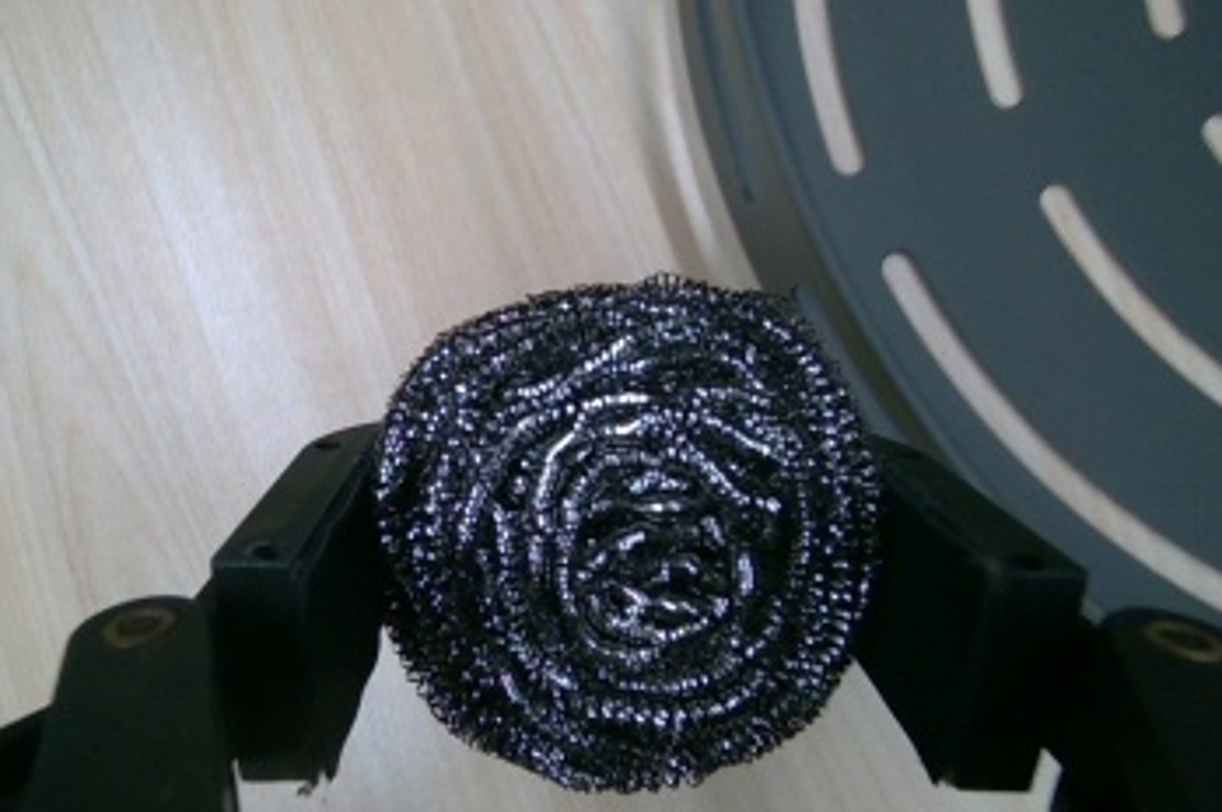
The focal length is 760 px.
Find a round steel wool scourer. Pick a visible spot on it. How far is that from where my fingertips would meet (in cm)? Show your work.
Where the fingertips would meet: pixel (591, 463), depth ≈ 11.2 cm
Round steel wool scourer: pixel (628, 470), depth ≈ 6.5 cm
Forward = object depth − fingertip depth = 6.5 − 11.2 = -4.7 cm
Right of the fingertips ≈ -0.1 cm
Down from the fingertips ≈ -0.2 cm
Distance = √(forward² + right² + down²) = √((-4.7)² + (-0.1)² + (-0.2)²) = 4.7 cm
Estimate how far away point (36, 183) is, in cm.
18.6
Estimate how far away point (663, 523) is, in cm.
6.5
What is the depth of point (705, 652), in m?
0.067
